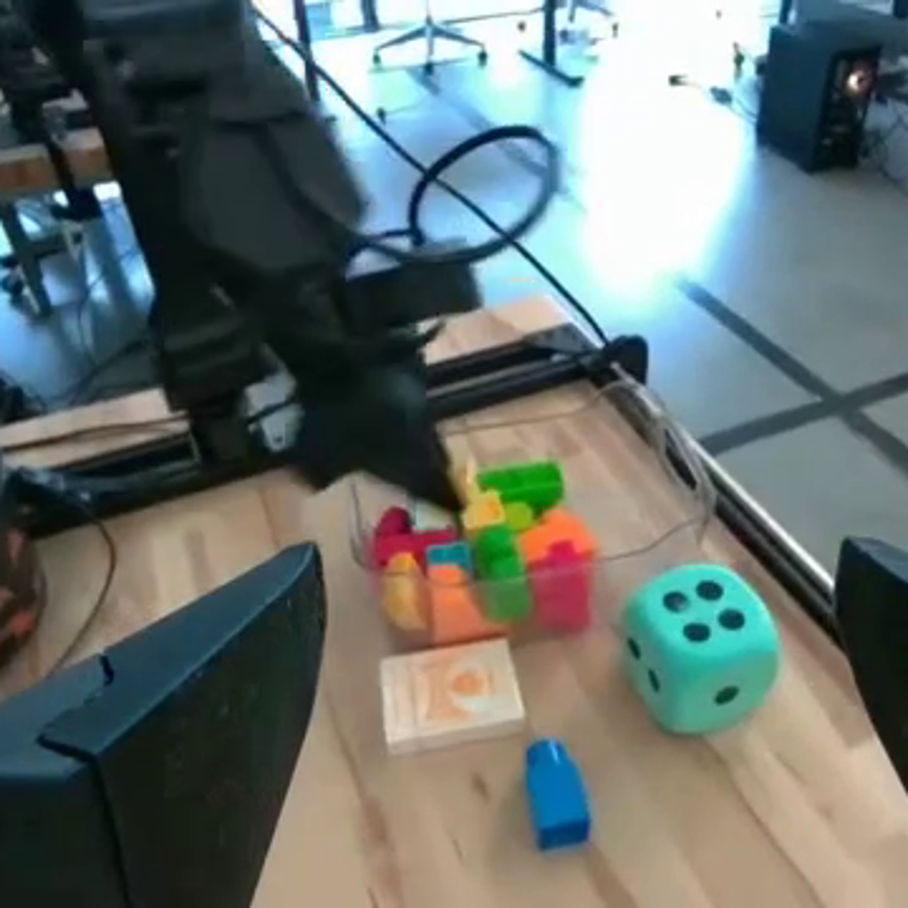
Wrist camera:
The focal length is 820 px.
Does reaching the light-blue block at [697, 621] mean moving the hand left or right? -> right
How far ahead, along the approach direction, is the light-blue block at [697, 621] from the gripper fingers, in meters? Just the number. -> 0.355
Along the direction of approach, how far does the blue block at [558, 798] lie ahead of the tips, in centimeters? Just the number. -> 28.4
